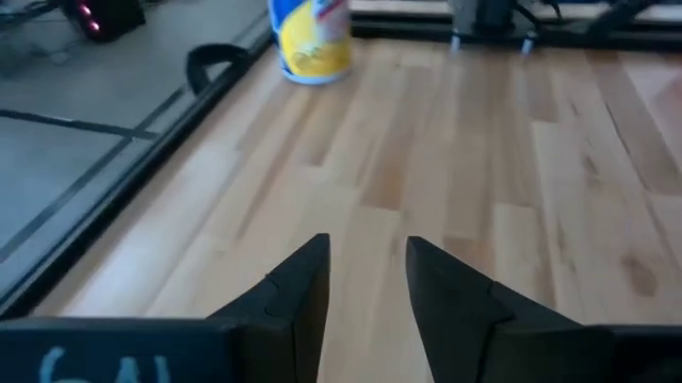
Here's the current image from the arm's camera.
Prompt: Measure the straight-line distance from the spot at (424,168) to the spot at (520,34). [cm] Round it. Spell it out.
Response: Thirty-two centimetres.

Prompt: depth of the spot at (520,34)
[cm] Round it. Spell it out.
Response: Fifty-two centimetres.

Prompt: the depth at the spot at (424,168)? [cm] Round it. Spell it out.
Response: Thirty-seven centimetres.

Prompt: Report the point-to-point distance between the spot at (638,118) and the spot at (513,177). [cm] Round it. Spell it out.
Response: Nineteen centimetres.

